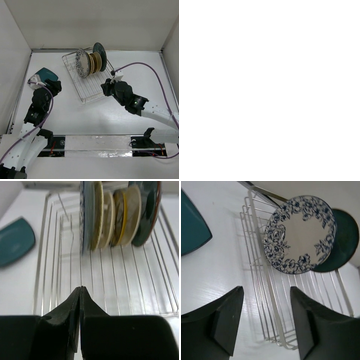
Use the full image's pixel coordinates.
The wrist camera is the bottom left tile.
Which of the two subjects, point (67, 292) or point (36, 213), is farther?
point (36, 213)

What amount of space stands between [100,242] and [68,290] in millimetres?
158

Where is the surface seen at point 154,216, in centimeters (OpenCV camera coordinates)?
(12.2, -10.0, 27.7)

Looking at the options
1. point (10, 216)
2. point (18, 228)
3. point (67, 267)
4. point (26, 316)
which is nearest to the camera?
point (26, 316)

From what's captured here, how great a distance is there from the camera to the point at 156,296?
364mm

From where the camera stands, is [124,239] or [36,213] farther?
[36,213]

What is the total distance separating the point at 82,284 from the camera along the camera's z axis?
416mm

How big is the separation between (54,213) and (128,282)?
399 millimetres

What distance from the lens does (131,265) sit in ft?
1.361

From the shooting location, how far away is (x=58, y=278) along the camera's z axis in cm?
44.2

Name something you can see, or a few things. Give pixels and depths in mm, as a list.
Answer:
- dark teal round plate [149, 211]: 294 mm
- yellowish plate [132, 214]: 324 mm
- cream plate [105, 214]: 322 mm
- gold-brown plate [118, 216]: 337 mm

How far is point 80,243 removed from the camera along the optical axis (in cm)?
41.2

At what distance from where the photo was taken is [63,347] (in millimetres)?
57

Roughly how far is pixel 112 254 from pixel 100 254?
3.5 centimetres

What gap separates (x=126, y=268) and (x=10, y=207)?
59.0 cm

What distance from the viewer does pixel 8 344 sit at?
0.097 feet

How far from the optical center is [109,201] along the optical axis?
0.312 m

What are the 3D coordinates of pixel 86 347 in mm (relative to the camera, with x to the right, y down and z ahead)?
(-1, 16, 29)
